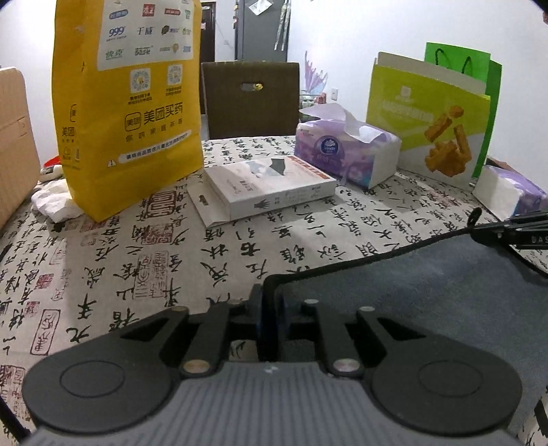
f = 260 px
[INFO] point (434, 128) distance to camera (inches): 13
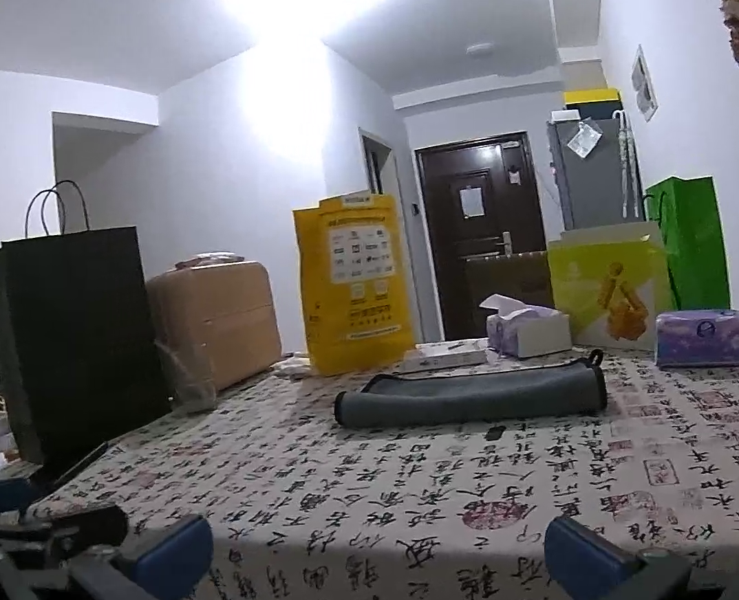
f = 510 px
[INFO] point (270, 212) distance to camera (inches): 135
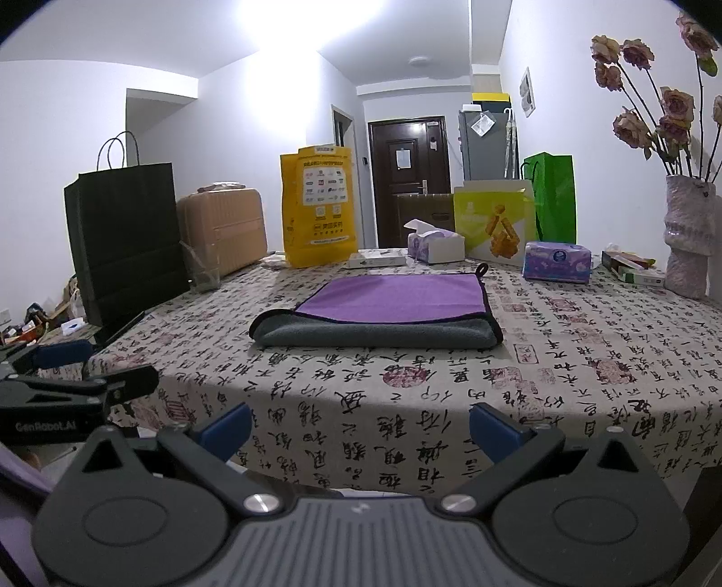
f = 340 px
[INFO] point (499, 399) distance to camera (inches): 10
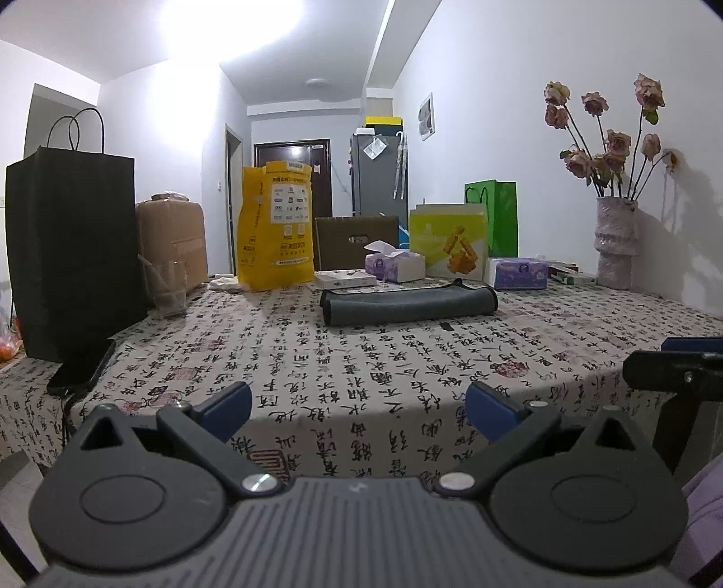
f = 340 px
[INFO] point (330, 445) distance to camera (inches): 11
